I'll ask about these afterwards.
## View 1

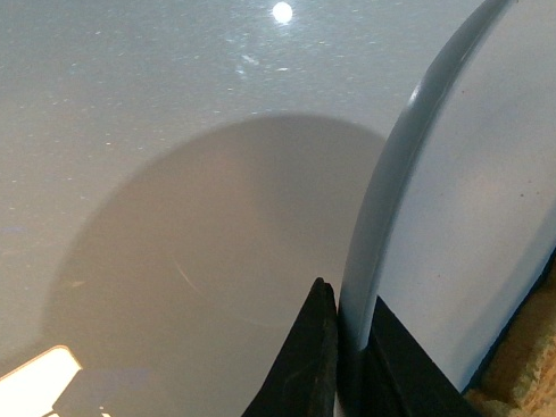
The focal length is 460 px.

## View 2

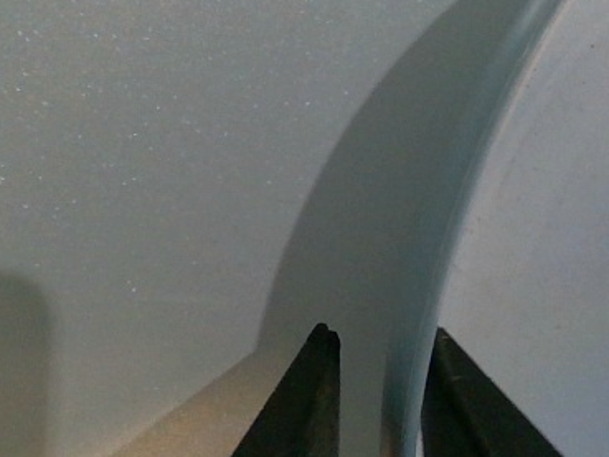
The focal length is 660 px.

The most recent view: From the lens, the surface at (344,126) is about eleven centimetres away.
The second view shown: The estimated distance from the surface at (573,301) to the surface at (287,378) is six centimetres.
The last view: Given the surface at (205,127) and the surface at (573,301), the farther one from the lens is the surface at (573,301).
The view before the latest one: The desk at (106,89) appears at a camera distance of twenty-one centimetres.
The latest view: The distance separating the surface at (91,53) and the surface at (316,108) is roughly three centimetres.
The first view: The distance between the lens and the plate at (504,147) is twelve centimetres.
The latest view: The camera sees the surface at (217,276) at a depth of ten centimetres.
